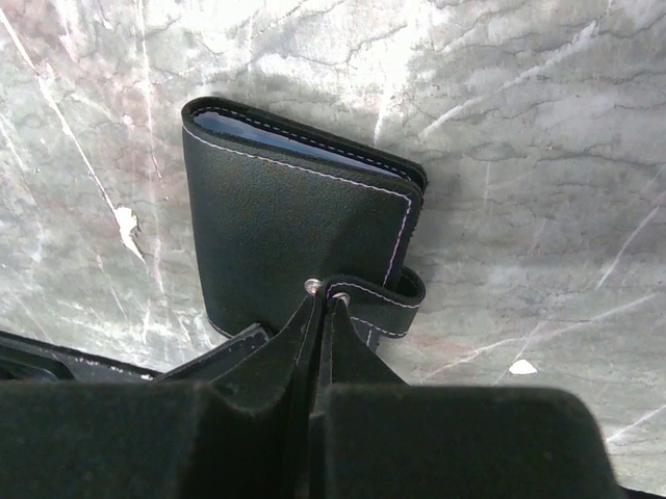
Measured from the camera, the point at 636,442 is 17.4 cm away.
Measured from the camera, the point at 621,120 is 10.3 cm away.
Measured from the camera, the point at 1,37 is 15.7 cm away.
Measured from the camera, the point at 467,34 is 10.4 cm away.
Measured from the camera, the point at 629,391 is 15.8 cm away.
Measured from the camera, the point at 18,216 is 23.2 cm away.
